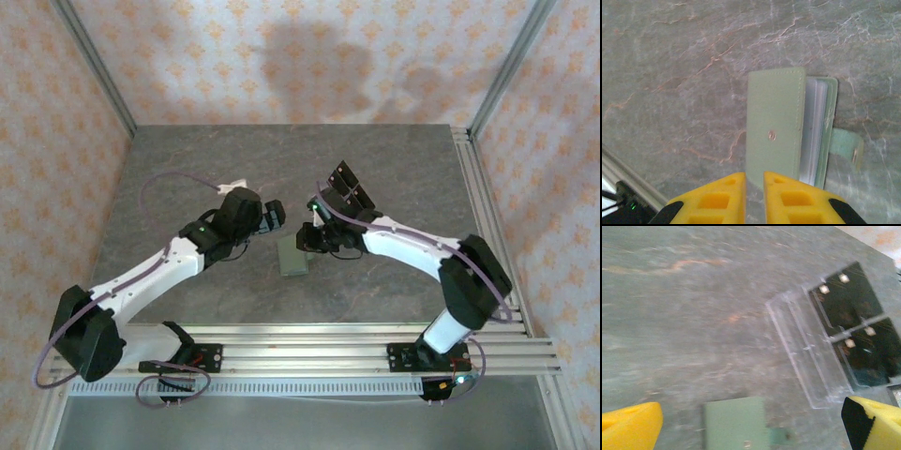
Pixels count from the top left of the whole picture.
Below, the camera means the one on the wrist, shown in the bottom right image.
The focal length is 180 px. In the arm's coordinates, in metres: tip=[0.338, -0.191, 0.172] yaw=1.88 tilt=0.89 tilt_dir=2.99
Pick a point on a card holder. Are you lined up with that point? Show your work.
Card holder: at (735, 424)
Going straight down, the gripper lands at: (692, 402)
Gap right in the image: about 0.059 m
Gap up in the image: about -0.028 m
Image right, in the arm's axes = (cos(yaw), sin(yaw)) = (cos(1.88), sin(1.88)) = (-0.304, 0.953)
Image up, in the arm's axes = (-sin(yaw), cos(yaw)) = (-0.953, -0.304)
Move = gap right * image right + gap up * image up = 0.059 * (-0.304, 0.953) + (-0.028) * (-0.953, -0.304) = (0.009, 0.065) m
Target = tip + move = (0.338, -0.191) + (0.009, 0.065) = (0.347, -0.126) m
Length of the move = sqrt(0.009^2 + 0.065^2) = 0.066 m
Lined up (within 0.02 m)? 0.066 >= 0.02, so no
